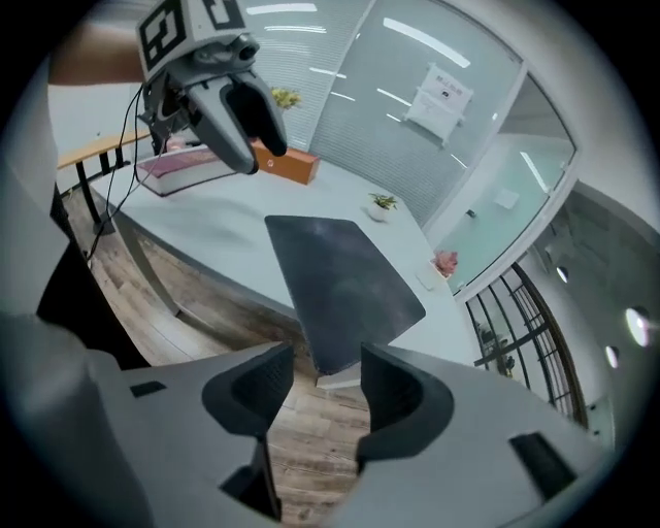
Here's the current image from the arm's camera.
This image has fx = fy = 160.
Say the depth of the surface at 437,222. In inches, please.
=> about 89.7 inches
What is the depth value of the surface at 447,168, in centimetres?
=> about 84.4 centimetres
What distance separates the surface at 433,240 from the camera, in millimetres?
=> about 2260 millimetres
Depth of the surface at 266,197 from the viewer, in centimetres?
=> about 30.8 centimetres
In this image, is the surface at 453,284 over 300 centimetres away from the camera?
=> no
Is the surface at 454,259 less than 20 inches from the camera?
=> yes
